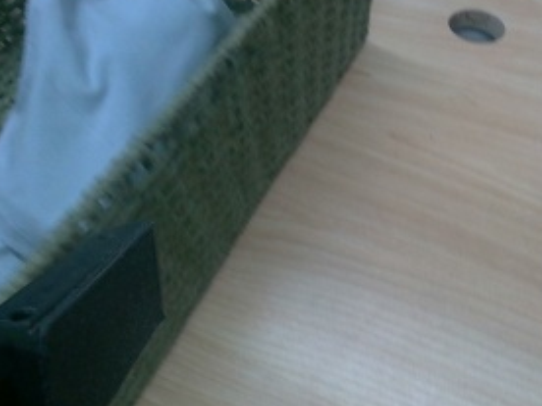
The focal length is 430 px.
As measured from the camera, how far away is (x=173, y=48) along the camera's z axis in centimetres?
25.4

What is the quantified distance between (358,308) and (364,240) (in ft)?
0.142

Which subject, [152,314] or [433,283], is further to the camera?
[433,283]

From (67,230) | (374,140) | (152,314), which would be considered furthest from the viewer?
(374,140)

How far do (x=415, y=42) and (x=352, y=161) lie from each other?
0.479 feet

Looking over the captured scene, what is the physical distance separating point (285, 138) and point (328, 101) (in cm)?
7.1

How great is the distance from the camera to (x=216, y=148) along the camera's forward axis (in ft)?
0.636

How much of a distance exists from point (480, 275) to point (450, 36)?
0.746 ft

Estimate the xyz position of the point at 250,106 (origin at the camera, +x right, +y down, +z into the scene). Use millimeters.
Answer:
(-9, -46, 208)

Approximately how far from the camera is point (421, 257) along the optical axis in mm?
243

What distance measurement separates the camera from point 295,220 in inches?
10.44

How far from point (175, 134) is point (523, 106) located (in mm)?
272

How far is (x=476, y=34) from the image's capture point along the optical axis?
14.05 inches

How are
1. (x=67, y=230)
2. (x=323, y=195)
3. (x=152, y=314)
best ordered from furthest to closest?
(x=323, y=195)
(x=67, y=230)
(x=152, y=314)

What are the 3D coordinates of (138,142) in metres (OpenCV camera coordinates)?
(-0.043, -0.020, 0.147)

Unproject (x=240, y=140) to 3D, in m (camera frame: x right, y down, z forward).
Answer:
(-0.014, -0.031, 0.212)

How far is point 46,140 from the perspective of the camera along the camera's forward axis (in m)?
0.233

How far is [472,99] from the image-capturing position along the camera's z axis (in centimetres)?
31.2

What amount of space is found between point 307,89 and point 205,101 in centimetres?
11.4

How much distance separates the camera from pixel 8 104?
0.337 meters

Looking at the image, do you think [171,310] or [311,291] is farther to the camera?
[311,291]

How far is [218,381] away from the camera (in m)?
0.217

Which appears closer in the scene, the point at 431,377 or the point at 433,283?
the point at 431,377
